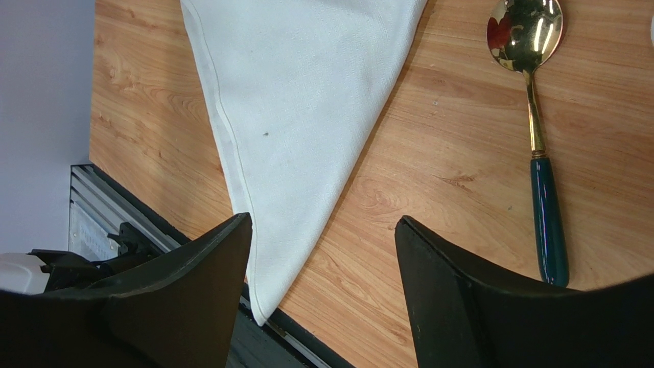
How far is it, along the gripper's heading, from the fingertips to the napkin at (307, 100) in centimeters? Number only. 17.2
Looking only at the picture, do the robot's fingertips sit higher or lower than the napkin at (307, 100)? lower
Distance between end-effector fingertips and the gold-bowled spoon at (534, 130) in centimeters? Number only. 15.6
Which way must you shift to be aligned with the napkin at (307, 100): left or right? left
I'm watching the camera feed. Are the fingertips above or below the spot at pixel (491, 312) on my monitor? above
